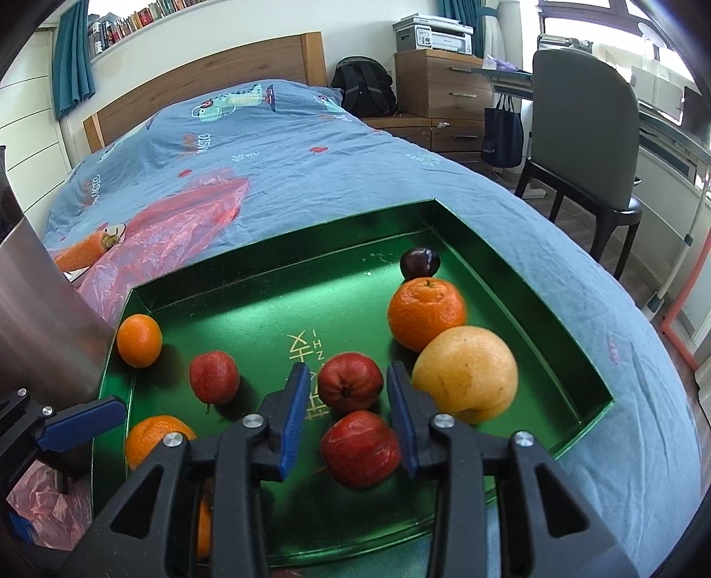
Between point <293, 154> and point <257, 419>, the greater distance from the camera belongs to point <293, 154>.
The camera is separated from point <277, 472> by 6.5 centimeters.
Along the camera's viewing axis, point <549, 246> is 20.1 centimeters out.
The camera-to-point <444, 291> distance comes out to 14.2 centimeters.
